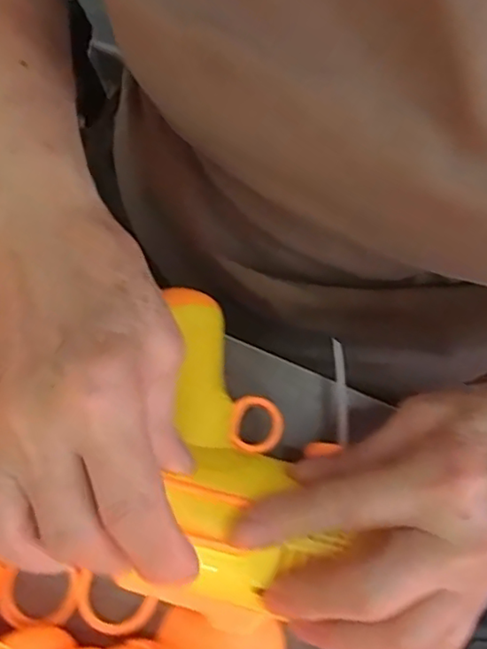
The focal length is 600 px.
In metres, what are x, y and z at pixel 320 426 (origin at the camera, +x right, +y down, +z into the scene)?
(0.037, 0.049, 0.298)

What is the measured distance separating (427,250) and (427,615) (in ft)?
0.404

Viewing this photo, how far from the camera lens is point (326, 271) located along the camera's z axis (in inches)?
11.65

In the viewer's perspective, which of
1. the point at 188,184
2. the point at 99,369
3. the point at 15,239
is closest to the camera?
the point at 99,369

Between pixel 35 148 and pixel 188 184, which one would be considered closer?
pixel 35 148

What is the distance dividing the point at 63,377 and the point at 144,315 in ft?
0.119

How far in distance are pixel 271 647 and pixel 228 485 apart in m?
0.093

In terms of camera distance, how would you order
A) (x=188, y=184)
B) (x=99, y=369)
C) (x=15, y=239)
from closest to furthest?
(x=99, y=369) → (x=15, y=239) → (x=188, y=184)

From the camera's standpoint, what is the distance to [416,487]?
20.5 centimetres

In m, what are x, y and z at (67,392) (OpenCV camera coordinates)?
(-0.050, 0.019, 0.173)

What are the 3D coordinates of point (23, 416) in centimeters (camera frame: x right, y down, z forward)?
(-6.3, 2.6, 17.6)

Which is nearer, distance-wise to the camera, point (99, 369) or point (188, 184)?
point (99, 369)

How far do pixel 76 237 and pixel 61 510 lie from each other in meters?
0.086

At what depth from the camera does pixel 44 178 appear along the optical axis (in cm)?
21.1

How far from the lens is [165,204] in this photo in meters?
0.319

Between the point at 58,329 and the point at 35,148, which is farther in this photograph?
the point at 35,148

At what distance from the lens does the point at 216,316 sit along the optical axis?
0.931 feet

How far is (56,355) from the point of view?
17.8 centimetres

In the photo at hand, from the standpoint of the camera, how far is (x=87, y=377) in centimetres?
17.4

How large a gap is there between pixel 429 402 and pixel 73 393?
13.7 cm

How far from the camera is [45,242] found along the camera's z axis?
201 mm

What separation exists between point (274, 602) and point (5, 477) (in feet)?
0.344

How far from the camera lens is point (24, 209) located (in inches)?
8.13
